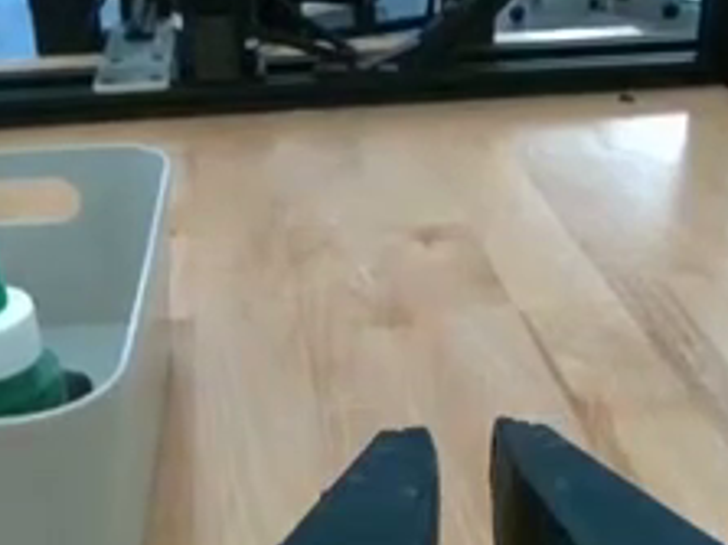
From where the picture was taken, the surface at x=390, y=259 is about fifty-one centimetres away.
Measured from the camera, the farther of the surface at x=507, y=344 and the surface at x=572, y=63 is the surface at x=572, y=63.
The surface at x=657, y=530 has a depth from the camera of eight centimetres.
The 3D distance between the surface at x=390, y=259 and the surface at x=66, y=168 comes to sixteen centimetres.
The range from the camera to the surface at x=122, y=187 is forty-two centimetres.
